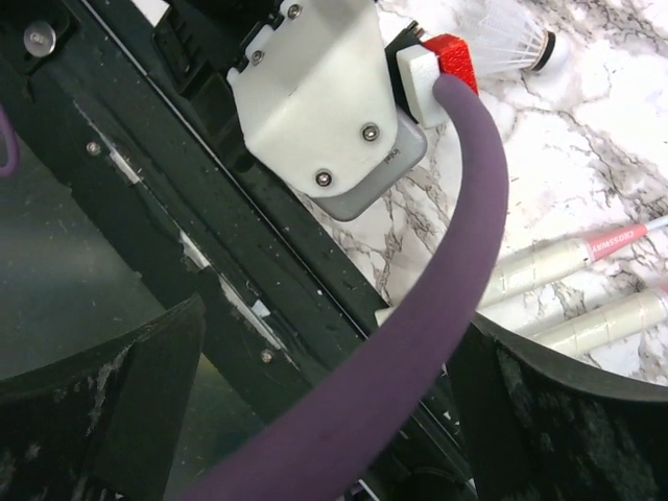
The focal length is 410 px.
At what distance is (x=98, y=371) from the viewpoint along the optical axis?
83 mm

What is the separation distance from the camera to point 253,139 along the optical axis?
12.1cm

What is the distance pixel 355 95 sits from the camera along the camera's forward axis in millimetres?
114

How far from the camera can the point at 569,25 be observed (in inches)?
11.68

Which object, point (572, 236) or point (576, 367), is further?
point (572, 236)

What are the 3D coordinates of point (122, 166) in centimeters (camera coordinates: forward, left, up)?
(36.0, 18.9, 7.6)

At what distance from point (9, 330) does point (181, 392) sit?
0.387 m

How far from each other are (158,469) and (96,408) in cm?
3.8

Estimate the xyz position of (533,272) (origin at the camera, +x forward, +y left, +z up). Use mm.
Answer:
(306, -148, -15)

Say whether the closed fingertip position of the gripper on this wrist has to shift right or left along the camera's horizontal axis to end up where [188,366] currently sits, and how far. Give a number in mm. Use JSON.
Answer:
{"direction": "left", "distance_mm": 42}

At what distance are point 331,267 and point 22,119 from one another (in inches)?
12.27

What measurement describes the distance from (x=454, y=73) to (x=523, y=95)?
24.4 centimetres

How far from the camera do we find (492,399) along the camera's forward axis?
0.098 meters

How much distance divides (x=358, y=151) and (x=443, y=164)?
0.217 metres

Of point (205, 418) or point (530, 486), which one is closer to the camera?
point (530, 486)

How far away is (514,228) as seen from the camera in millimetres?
320

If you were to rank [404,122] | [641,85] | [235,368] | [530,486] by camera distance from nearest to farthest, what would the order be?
[530,486] < [404,122] < [641,85] < [235,368]

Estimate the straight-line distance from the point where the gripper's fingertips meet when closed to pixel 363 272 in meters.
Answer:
0.194

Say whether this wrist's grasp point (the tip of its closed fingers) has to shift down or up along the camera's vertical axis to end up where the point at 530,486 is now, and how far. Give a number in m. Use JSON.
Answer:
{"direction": "down", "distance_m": 0.027}

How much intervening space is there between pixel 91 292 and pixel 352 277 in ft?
0.804

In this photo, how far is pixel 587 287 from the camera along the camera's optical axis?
31.7cm

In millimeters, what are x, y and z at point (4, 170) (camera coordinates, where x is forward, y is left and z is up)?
(375, 307, 76)

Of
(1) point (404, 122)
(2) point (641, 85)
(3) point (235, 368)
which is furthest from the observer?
(3) point (235, 368)

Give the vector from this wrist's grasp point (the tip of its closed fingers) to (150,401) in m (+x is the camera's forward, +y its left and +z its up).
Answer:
(-0.044, 0.042, -0.019)

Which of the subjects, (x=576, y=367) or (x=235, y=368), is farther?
(x=235, y=368)

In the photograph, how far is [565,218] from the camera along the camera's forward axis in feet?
1.027

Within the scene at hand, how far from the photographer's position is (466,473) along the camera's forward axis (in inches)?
14.00
